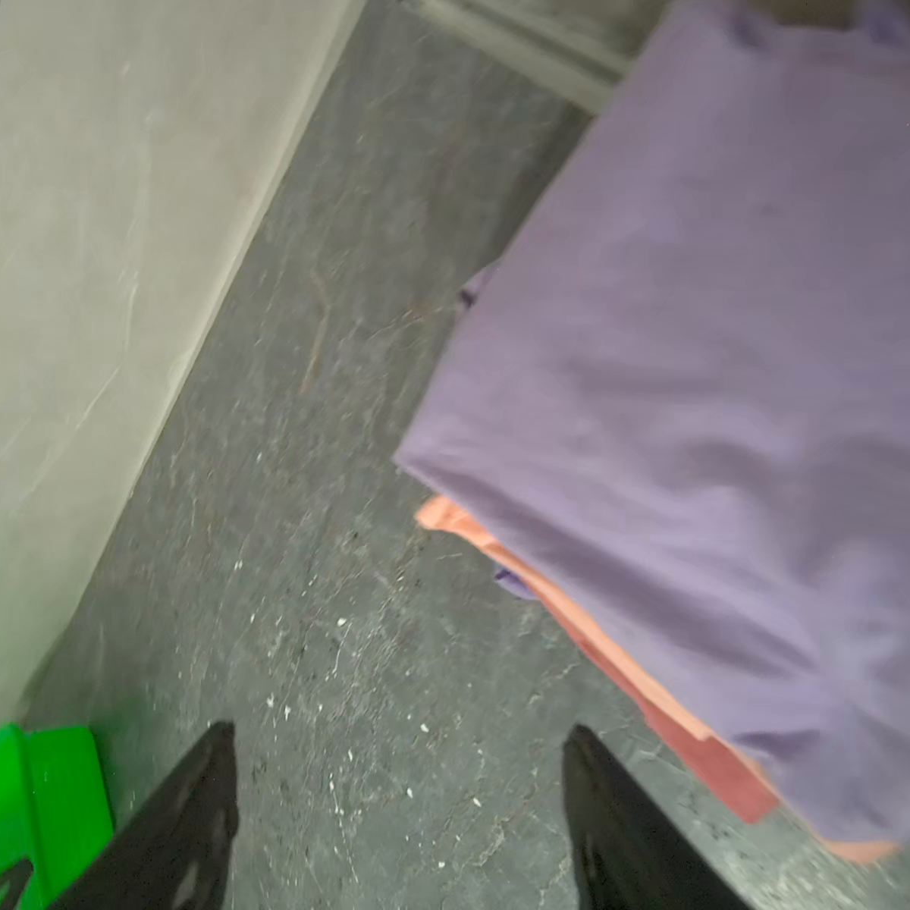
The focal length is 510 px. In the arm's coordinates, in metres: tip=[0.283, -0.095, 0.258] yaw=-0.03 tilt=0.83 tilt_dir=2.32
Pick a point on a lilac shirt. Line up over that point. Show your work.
Lilac shirt: pixel (808, 355)
Going straight down, the gripper lands at: (597, 619)
Gap right in the picture ≈ 0.069 m
Gap up in the picture ≈ 0.086 m
Picture right, in the arm's axes = (cos(yaw), sin(yaw)) = (cos(-0.03), sin(-0.03)) = (1.000, -0.030)
Picture up, in the arm's axes = (-sin(yaw), cos(yaw)) = (0.030, 1.000)
Move = gap right · picture right + gap up · picture up = 0.069 · (1.000, -0.030) + 0.086 · (0.030, 1.000) = (0.072, 0.084) m
Target = tip + move = (0.283, -0.095) + (0.072, 0.084) = (0.355, -0.011) m
Distance to move = √(0.072² + 0.084²) = 0.111 m
Lined up before moving (within 0.02 m)? 0.111 ≥ 0.02, so no
